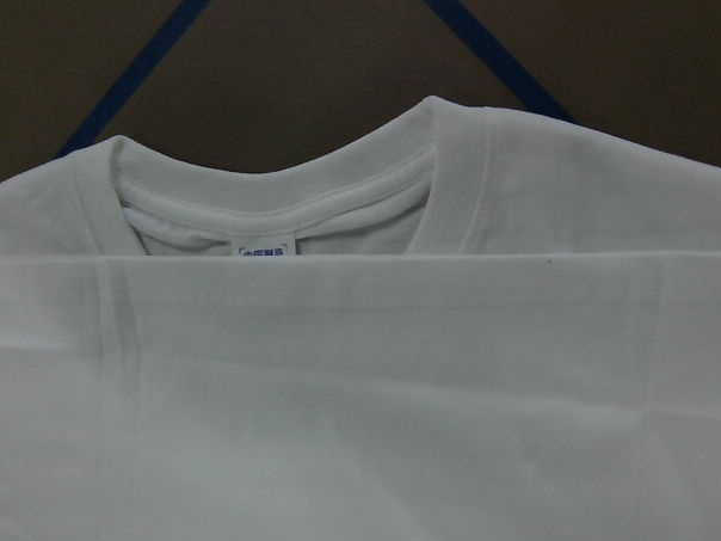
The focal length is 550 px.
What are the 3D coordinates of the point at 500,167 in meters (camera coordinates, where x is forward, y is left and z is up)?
(0.223, -0.057, 0.042)

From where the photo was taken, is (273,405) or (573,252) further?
(273,405)

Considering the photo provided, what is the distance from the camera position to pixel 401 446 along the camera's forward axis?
24.6cm

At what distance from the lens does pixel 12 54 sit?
26.6cm

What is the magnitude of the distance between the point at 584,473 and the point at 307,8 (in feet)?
0.76

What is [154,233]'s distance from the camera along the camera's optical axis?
25.6 cm

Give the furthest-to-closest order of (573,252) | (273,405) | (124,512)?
(124,512) > (273,405) > (573,252)

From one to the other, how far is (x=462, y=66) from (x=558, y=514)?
0.635 feet

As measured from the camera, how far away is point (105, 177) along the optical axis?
256mm

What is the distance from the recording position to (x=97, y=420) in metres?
0.28

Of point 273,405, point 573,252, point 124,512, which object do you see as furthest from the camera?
point 124,512

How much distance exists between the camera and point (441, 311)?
0.775 ft

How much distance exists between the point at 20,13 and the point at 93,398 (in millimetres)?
189

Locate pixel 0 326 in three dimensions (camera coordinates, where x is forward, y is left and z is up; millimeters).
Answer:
(281, 183, -28)

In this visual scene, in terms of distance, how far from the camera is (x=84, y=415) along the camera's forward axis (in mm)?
276

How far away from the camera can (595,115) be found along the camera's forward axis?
22.1cm

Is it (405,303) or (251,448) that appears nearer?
(405,303)

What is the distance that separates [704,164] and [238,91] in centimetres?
19.6

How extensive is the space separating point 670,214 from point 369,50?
140mm

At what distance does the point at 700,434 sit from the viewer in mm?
222

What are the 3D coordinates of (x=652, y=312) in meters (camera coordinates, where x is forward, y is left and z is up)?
(0.222, -0.118, -0.017)

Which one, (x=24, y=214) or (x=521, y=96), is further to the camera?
(x=24, y=214)

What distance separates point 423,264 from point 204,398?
12.2 centimetres
